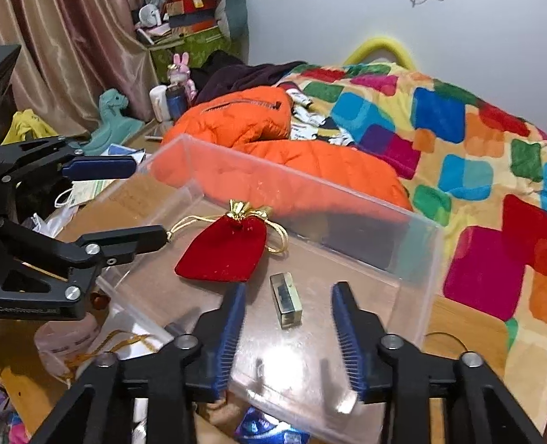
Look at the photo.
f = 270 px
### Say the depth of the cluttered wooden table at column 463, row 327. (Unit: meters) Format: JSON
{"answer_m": 0.195}

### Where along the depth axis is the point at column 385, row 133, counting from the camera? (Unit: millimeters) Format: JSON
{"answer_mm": 598}

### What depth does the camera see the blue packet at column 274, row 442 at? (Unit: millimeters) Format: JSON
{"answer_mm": 141}

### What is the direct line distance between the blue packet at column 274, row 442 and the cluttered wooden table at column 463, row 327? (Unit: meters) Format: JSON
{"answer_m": 0.190}

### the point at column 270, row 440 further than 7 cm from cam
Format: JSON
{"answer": true}

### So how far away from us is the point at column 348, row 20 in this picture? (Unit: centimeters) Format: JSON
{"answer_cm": 118.1}

